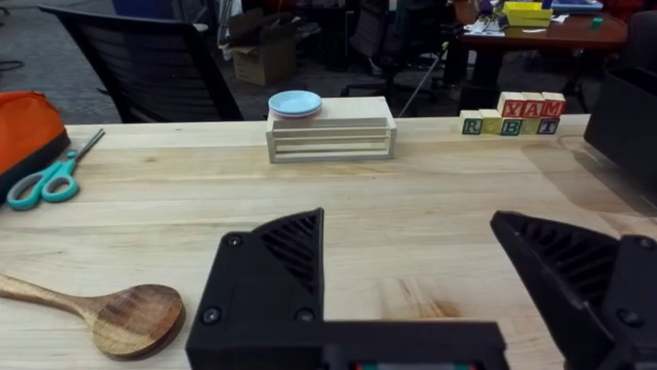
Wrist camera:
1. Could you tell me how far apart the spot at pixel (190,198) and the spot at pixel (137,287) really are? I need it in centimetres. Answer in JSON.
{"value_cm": 15}
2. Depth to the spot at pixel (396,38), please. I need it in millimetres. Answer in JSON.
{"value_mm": 2251}
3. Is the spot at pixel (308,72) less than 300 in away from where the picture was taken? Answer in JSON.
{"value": true}
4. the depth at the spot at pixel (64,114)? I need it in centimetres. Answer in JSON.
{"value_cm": 273}
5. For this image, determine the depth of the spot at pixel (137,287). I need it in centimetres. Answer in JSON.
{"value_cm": 35}
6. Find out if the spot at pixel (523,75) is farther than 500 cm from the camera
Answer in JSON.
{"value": false}
